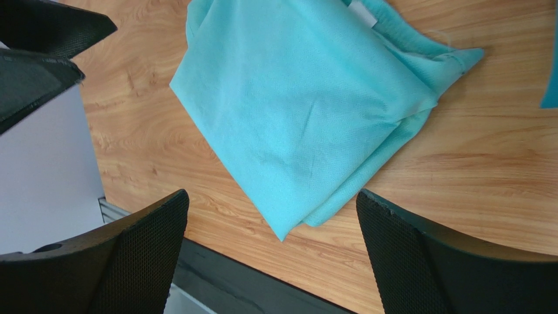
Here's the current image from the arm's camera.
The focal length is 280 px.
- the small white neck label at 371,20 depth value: 20.3cm
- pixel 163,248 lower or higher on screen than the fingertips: lower
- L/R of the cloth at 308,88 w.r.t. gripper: right
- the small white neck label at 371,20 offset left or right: right by 7.0cm
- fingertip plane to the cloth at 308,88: 10.7cm
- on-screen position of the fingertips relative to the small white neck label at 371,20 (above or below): below
